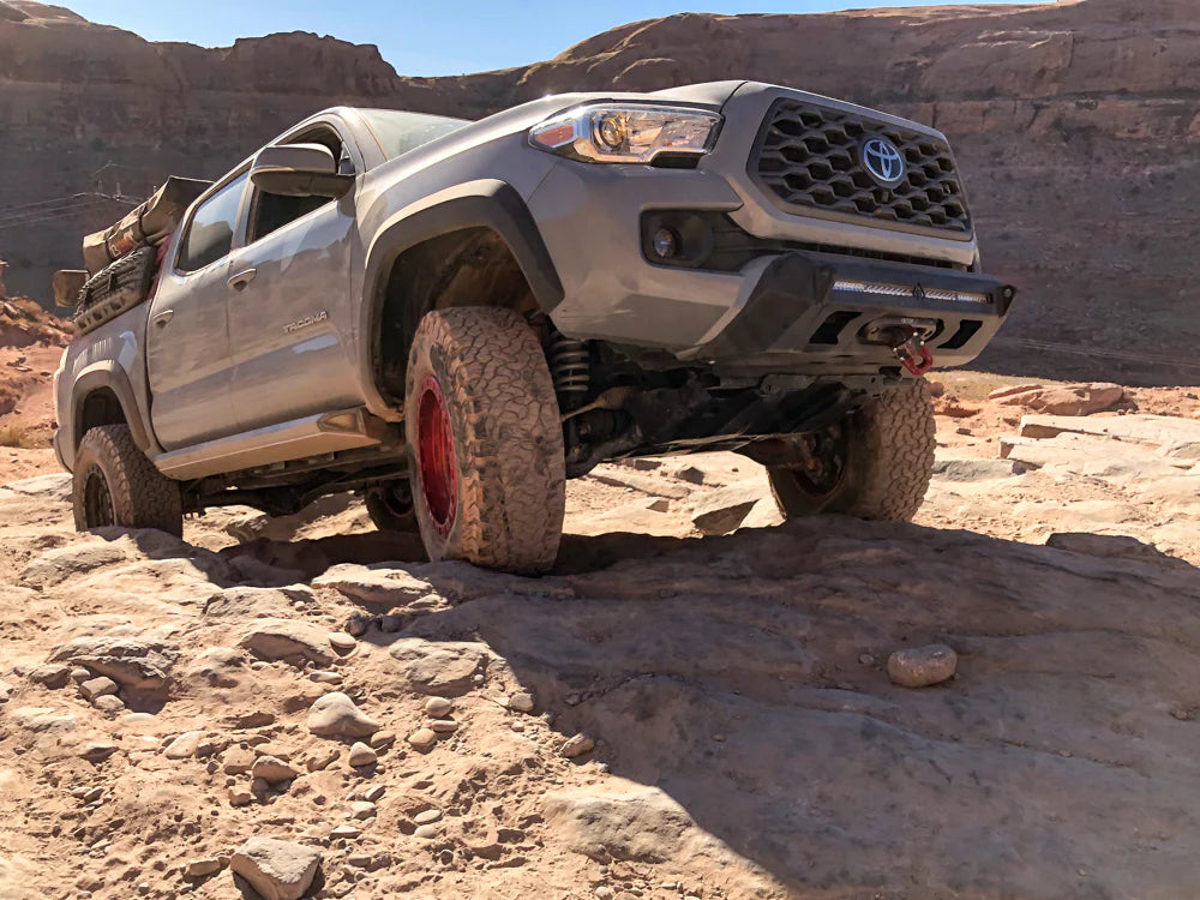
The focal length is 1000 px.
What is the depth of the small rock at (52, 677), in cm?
250.6
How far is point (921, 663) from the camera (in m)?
2.504
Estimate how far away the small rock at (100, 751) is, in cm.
213.1
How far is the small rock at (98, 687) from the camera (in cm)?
243.9
